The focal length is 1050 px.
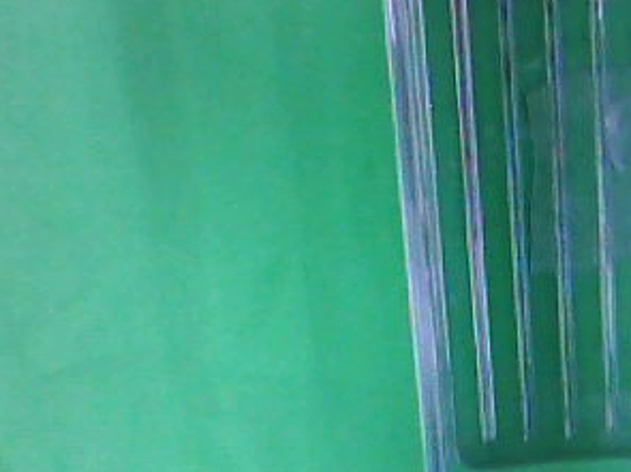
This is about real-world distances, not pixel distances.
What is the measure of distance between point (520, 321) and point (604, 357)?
0.024 m

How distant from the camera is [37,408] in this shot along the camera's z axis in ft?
0.929

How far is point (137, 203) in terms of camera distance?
0.266 m

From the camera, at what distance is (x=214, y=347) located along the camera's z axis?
27.6 centimetres

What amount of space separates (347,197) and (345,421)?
61mm

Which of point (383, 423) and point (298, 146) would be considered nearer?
point (298, 146)

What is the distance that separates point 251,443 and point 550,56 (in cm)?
12.7

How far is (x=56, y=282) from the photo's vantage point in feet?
0.896

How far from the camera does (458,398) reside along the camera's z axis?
27.7 cm

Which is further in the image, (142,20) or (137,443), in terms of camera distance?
(137,443)

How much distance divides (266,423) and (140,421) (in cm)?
3.3

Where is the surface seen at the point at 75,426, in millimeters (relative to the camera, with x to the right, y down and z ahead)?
(-62, 50, 284)

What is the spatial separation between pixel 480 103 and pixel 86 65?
95mm

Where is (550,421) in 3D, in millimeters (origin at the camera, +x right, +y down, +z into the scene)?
(62, 49, 277)

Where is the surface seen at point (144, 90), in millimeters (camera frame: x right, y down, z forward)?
(-41, -35, 258)

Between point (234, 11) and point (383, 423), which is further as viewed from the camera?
point (383, 423)

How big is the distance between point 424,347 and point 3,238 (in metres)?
0.110

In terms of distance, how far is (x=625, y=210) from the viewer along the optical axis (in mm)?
260

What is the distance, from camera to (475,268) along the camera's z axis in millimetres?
266

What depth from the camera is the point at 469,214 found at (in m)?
0.263

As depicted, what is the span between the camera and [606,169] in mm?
258
